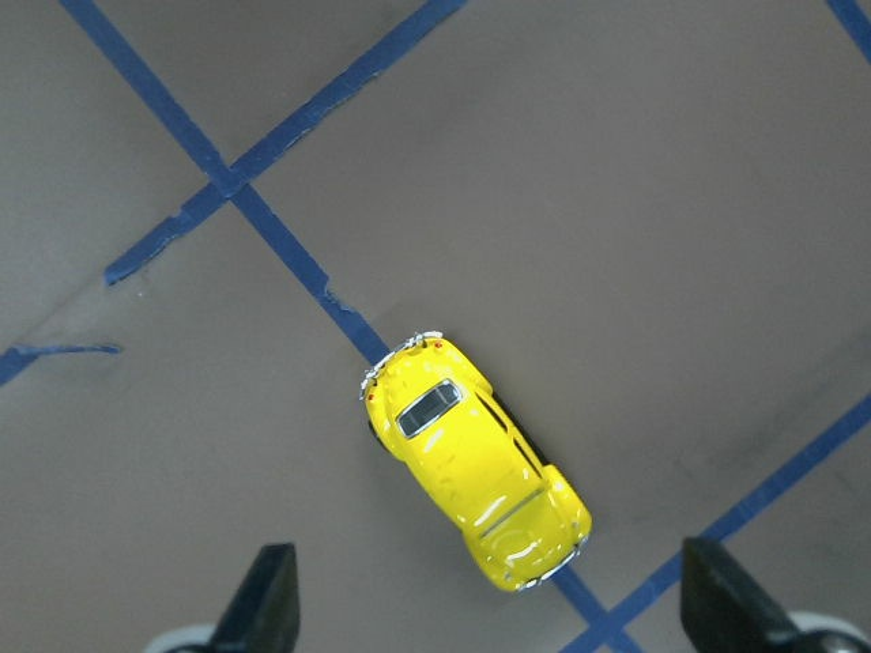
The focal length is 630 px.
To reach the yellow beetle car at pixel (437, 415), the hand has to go left.
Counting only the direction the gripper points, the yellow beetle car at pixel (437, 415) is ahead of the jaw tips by 7.5cm.
